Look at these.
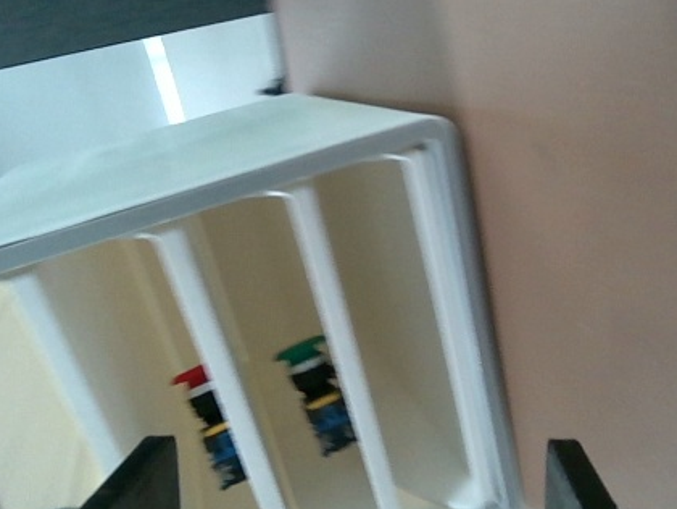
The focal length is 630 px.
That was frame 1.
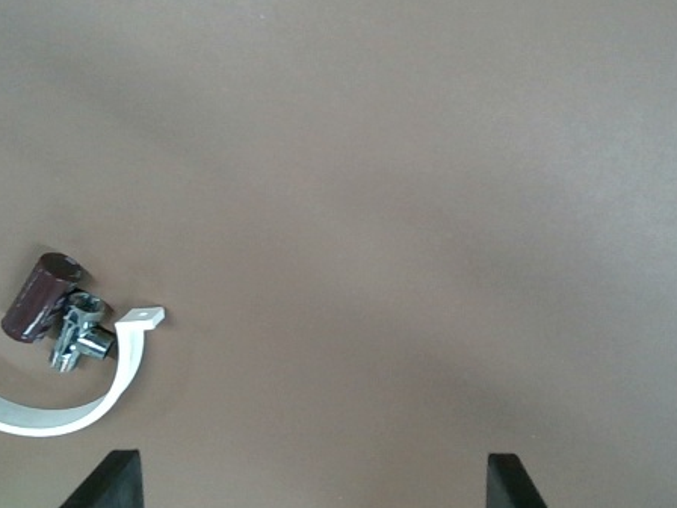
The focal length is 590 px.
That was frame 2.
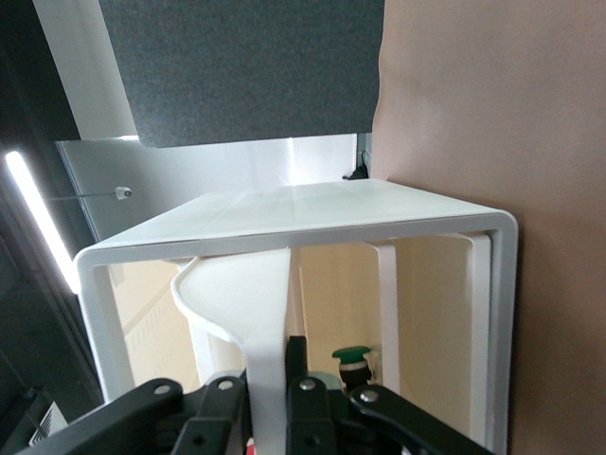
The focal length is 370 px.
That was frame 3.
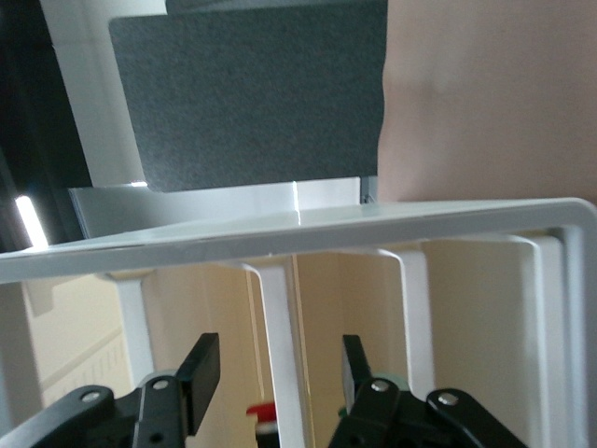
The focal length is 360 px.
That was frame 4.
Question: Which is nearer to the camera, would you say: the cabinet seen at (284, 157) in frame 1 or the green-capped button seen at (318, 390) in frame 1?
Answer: the cabinet

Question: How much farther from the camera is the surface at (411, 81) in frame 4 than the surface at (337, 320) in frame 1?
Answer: 0.065 metres

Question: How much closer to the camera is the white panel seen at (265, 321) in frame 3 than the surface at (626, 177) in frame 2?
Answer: 0.235 metres

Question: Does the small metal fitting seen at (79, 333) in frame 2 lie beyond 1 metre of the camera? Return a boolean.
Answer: false

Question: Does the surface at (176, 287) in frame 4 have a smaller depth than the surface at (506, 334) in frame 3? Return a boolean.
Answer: true

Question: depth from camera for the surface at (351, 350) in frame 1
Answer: 0.357 metres

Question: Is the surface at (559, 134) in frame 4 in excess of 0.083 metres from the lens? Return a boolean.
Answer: true

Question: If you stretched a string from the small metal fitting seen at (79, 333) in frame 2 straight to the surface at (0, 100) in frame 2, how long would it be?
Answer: 0.161 metres

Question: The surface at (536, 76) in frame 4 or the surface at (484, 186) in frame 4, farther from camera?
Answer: the surface at (484, 186) in frame 4

